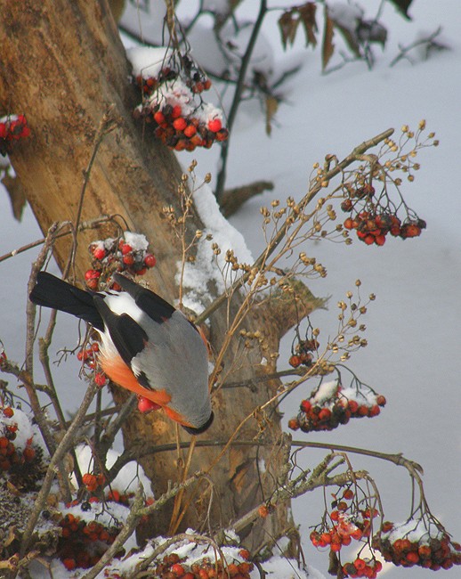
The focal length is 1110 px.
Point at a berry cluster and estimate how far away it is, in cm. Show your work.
Location: (179, 103)
Edges: (152, 53), (207, 148)
Apparent size = sqrt((207 - 152)**2 + (148 - 53)**2) = 110 px
Actual size ~ 8.3 cm
Distance = focal length * actual size / apparent size = 1110 * 8.3 / 110 = 83.8 cm
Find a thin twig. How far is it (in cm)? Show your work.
Location: (289, 223)
Edges: (197, 322), (389, 128)
Apparent size = sqrt((389 - 197)**2 + (322 - 128)**2) = 273 px
Actual size ~ 18.9 cm
Distance = focal length * actual size / apparent size = 1110 * 18.9 / 273 = 76.8 cm
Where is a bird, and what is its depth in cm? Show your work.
Location: (141, 345)
Edges: (40, 272), (213, 414)
Apparent size = sqrt((213 - 40)**2 + (414 - 272)**2) = 224 px
Actual size ~ 14.4 cm
Distance = focal length * actual size / apparent size = 1110 * 14.4 / 224 = 71.4 cm
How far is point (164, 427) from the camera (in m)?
0.867
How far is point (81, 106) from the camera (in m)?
0.856
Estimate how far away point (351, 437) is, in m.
1.027
